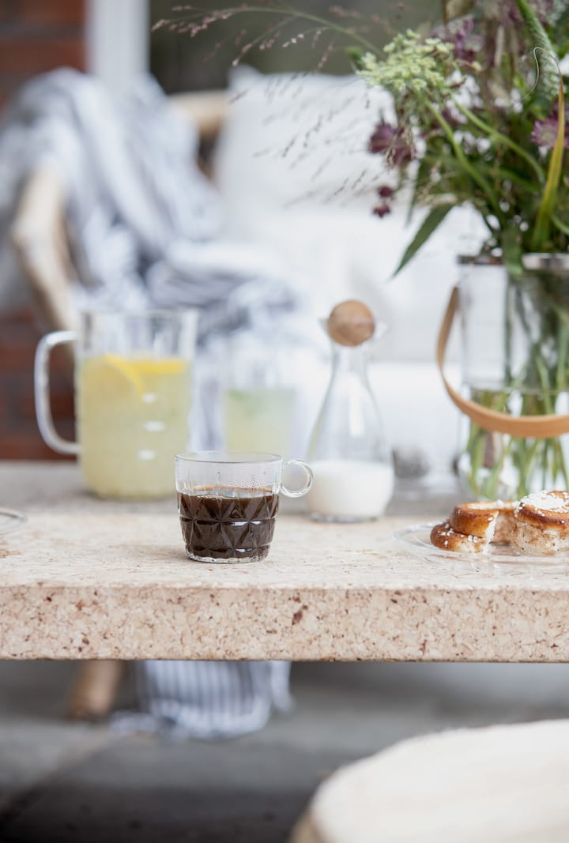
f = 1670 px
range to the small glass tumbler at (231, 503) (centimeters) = 118
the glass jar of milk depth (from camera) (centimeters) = 140
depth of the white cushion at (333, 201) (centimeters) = 257
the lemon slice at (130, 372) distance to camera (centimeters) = 147
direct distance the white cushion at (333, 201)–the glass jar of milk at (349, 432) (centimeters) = 122
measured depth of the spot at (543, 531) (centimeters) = 122
